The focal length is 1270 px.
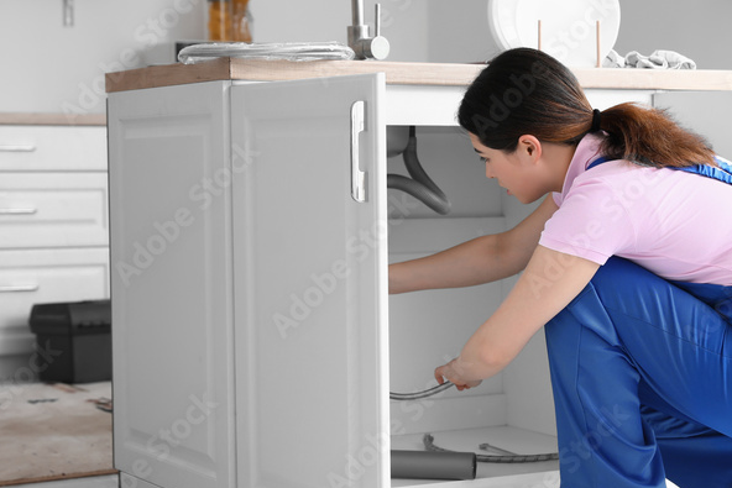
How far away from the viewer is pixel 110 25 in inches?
193

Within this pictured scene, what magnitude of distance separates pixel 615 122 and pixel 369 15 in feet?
11.3

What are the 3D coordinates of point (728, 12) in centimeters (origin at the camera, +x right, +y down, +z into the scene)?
(116, -74, 400)

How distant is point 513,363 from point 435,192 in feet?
1.76

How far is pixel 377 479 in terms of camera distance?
1685 mm

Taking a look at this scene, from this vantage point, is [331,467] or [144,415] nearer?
[331,467]

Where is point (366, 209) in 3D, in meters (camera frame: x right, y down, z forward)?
(0.00, -0.05, 1.68)

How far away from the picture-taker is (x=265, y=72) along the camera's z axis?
1971 millimetres

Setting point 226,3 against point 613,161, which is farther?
point 226,3

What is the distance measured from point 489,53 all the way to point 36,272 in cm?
210

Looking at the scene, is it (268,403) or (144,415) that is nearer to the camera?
(268,403)

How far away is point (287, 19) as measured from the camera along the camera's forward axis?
5.27m

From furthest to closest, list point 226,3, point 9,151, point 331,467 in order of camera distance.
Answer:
1. point 226,3
2. point 9,151
3. point 331,467

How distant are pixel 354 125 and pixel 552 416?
1144mm

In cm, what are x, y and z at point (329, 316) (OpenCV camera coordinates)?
(-5, 10, 177)

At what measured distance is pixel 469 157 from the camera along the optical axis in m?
2.70

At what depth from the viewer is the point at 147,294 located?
7.41ft

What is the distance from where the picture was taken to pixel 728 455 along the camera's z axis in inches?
80.6

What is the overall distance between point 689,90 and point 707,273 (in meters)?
0.58

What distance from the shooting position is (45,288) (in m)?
4.20

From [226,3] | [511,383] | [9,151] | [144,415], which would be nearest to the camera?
[144,415]

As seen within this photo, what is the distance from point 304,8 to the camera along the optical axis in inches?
209

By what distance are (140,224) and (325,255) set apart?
0.59 metres
